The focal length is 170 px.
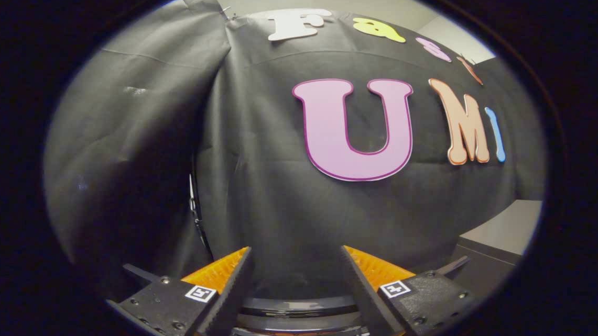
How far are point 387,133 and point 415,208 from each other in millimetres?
236

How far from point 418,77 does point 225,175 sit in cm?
62.2

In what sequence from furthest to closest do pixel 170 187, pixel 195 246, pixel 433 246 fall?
pixel 433 246 → pixel 195 246 → pixel 170 187

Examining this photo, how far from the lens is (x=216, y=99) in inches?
13.29

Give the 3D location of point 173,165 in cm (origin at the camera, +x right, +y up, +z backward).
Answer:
(-24.2, 1.1, -26.7)

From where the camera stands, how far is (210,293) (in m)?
0.06

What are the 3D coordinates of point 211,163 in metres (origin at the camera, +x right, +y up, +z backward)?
(-0.176, 0.014, -0.318)

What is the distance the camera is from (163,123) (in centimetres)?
21.9

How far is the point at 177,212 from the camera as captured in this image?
28.3cm

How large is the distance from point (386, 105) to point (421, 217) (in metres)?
0.36

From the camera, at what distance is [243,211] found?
14.89 inches

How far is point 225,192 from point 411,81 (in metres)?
0.59

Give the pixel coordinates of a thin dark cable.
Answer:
(198, 216)

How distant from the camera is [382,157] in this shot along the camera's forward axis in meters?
0.38

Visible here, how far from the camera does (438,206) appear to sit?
1.161 feet

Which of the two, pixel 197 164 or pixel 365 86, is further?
pixel 365 86

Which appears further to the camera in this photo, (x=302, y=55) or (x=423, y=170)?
(x=302, y=55)

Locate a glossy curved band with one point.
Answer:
[300, 306]

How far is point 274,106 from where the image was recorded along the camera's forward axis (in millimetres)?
430
